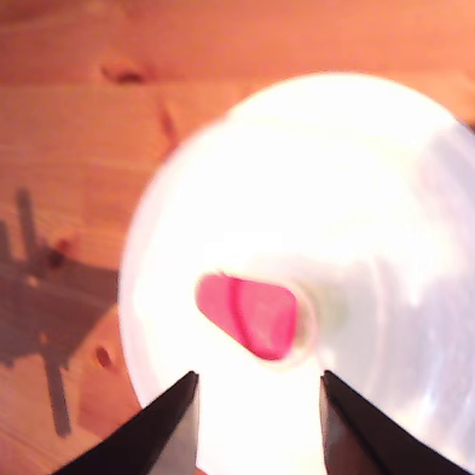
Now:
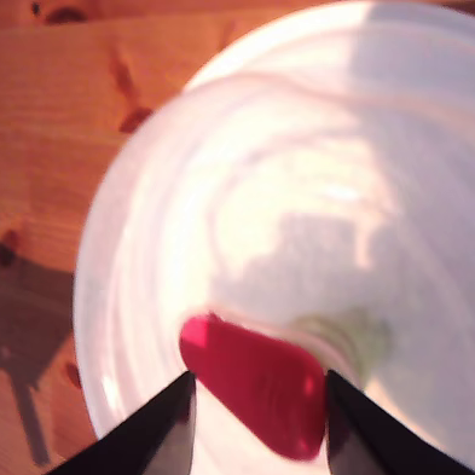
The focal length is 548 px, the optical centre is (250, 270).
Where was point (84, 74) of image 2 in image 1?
[137, 120]
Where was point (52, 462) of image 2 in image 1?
[73, 436]
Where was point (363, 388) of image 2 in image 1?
[326, 349]
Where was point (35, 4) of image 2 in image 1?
[105, 68]
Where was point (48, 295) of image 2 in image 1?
[88, 291]
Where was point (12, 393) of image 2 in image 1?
[46, 376]
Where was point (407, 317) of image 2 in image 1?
[358, 294]
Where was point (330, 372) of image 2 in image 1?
on the gripper
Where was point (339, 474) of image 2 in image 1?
on the gripper
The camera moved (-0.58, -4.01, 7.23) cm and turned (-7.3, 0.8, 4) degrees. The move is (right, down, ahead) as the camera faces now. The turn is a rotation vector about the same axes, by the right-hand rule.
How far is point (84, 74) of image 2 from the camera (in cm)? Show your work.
Match in image 1: (137, 120)
Lens distortion: small
Without the rotation = (137, 120) rotated by (7.3, -0.8, -4) degrees = (111, 50)
Disparity in x = 111 - 84 = 27 px
Pixels from centre = 111 - 250 = -139 px
Depth = (focal length * move right - pixels from centre * move ahead) / disparity = (548 * (-0.58) - (-139) * 7.23) / 27 = (-317.84 - (-1004.97)) / 27 = 687.13 / 27 = 25.4 cm
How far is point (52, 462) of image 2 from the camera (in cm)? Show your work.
Match in image 1: (73, 436)
Lens distortion: small
Without the rotation = (73, 436) rotated by (7.3, -0.8, -4) degrees = (79, 375)
Disparity in y = 375 - 462 = -87 px
Pixels from centre = 375 - 270 = 105 px
Depth = (focal length * move down - pixels from centre * move ahead) / disparity = (548 * (-4.01) - 105 * 7.23) / (-87) = (-2197.48 - 759.15) / (-87) = -2956.63 / (-87) = 34.0 cm
